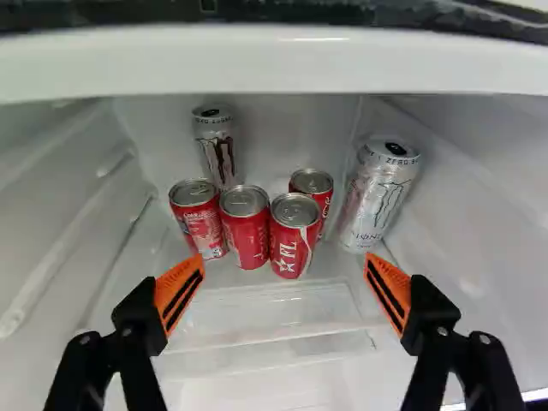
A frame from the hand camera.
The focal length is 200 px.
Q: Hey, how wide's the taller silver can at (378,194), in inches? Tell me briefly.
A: Roughly 2.5 inches.
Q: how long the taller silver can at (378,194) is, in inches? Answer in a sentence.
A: That's around 6.0 inches.
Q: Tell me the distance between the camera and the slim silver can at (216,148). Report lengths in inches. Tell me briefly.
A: Roughly 10.9 inches.
